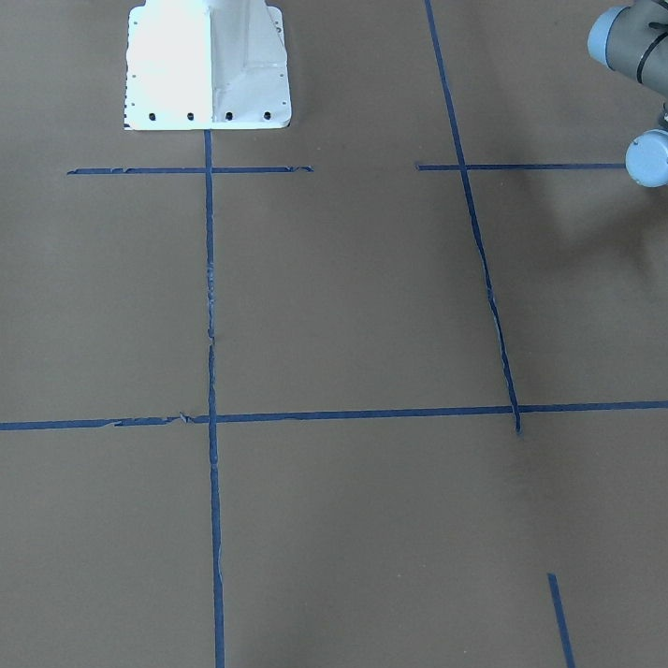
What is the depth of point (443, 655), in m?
0.730
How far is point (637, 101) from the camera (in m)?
1.094
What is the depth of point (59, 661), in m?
0.716
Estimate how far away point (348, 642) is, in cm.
73.2
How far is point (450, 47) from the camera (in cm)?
112.6
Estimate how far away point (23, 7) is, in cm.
111.9
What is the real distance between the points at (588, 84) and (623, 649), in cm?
88.9
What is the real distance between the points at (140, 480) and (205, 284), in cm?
28.8
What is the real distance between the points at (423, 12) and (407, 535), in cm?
91.8
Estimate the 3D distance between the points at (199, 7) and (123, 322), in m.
0.450
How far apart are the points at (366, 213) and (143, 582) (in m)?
0.602
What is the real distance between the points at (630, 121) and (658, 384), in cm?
47.7
